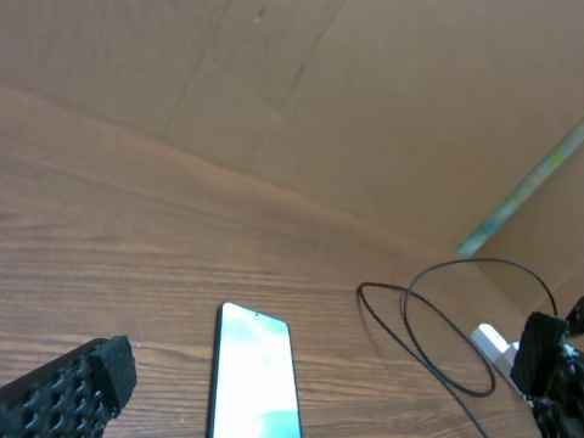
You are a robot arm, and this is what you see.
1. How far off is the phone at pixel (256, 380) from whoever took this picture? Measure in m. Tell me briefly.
The depth of the phone at pixel (256, 380) is 0.327 meters.
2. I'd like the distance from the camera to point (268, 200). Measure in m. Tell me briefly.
From the lens, point (268, 200) is about 0.653 meters away.
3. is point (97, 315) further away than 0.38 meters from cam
No
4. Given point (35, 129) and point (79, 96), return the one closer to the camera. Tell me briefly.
Between point (35, 129) and point (79, 96), the one more in the foreground is point (35, 129).
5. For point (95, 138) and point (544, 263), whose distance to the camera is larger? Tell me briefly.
Of point (95, 138) and point (544, 263), the more remote from the camera is point (544, 263).
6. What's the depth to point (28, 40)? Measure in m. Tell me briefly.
From the lens, point (28, 40) is about 0.481 meters away.
